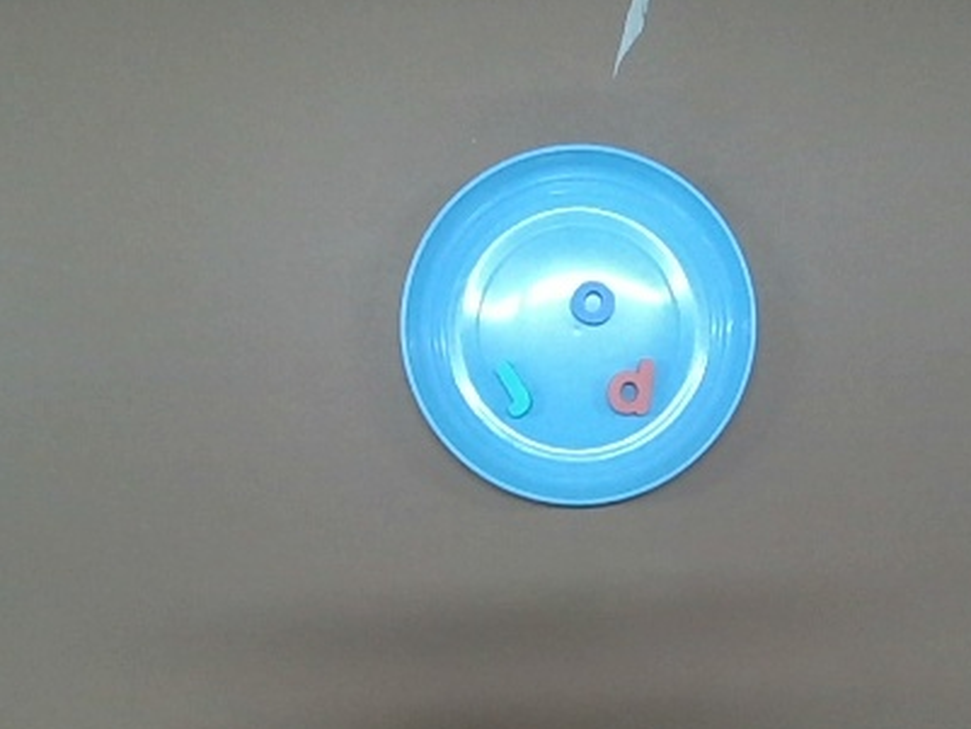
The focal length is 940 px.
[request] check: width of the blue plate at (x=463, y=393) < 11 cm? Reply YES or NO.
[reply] NO.
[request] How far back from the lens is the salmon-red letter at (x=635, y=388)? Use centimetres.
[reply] 54.1 cm.
